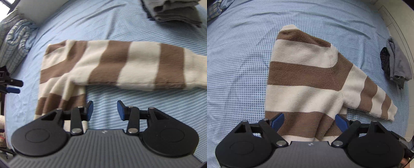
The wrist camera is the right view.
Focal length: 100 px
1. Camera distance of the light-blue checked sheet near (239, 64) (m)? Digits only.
0.25
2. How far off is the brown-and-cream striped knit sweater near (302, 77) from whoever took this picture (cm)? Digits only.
28
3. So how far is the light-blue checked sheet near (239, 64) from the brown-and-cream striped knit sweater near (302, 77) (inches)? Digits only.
9
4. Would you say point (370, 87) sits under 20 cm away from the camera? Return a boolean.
false
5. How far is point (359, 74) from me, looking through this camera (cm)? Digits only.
34
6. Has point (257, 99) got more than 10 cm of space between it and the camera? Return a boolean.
true
